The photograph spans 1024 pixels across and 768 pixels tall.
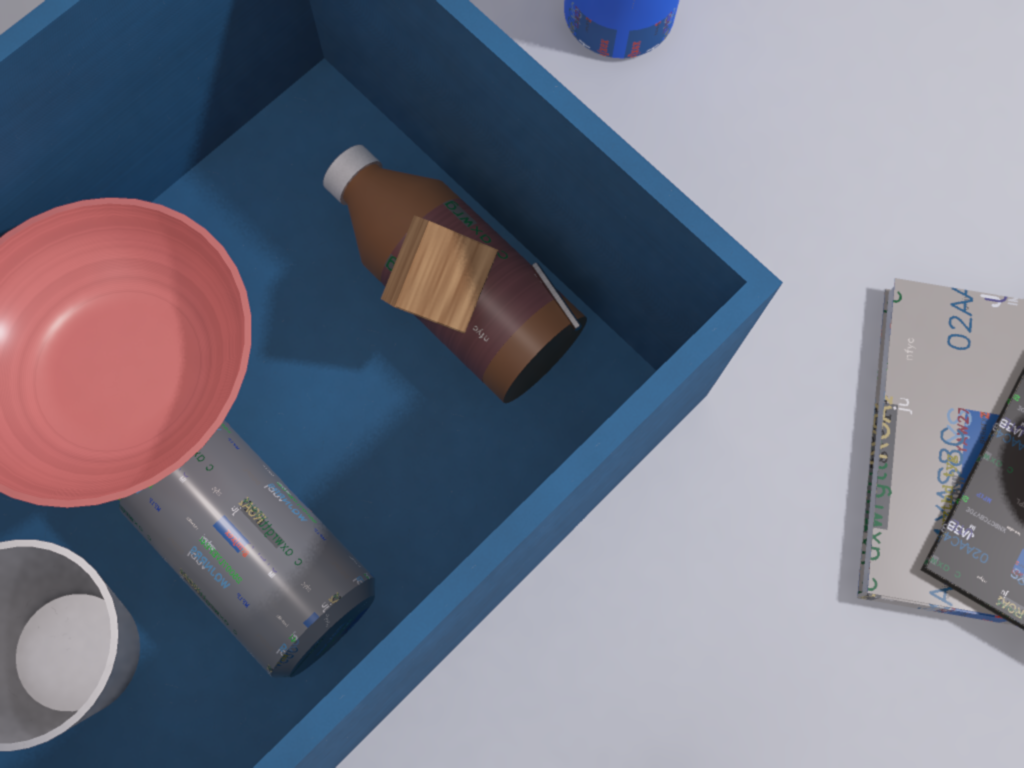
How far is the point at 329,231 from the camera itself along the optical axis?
64.2 centimetres

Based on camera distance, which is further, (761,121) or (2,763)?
(761,121)

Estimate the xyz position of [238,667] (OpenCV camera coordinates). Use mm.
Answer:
(-135, 140, 579)

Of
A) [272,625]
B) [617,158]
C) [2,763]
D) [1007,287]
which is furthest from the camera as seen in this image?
[1007,287]

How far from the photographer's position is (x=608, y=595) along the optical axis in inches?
23.39

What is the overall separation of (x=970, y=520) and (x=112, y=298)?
434 mm

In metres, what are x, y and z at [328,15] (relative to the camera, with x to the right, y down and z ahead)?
(-0.096, -0.192, 0.611)

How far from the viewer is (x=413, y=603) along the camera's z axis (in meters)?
0.59

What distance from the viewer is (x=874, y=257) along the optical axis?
25.46 inches

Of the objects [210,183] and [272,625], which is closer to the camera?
[272,625]

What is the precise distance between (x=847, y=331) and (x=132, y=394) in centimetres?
37.1

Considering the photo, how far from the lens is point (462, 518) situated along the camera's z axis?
0.60 meters

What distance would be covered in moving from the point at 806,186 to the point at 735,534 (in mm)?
202

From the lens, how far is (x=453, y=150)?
2.019 ft

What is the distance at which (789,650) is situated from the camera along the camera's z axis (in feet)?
1.93

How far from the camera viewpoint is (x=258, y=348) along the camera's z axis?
2.046 feet

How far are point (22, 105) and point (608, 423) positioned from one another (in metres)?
0.29

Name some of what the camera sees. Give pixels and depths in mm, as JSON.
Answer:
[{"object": "bowl", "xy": [113, 349], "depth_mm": 556}]
